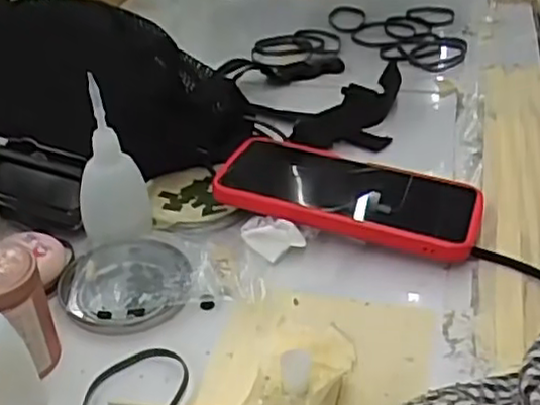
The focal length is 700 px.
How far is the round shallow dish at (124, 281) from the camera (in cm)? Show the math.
Endpoints: (57, 286), (191, 286)
Physical size ≈ 8.1 cm
Apparent size = 191 − 57 = 134 px
Depth = focal length × physical size ÷ apparent size = 700 × 8.1 ÷ 134 = 42.3 cm
